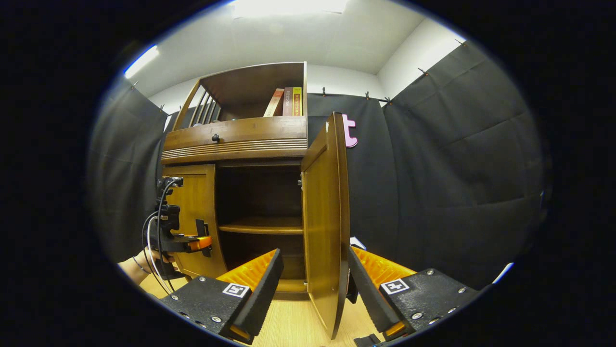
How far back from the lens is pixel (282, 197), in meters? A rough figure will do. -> around 0.87 m
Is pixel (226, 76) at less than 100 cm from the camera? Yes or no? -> yes
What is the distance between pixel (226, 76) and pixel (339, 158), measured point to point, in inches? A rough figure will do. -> around 36 in
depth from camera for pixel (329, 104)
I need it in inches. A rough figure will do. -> around 46 in
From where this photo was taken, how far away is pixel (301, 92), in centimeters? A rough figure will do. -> around 69 cm
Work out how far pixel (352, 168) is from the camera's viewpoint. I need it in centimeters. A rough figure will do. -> around 101 cm
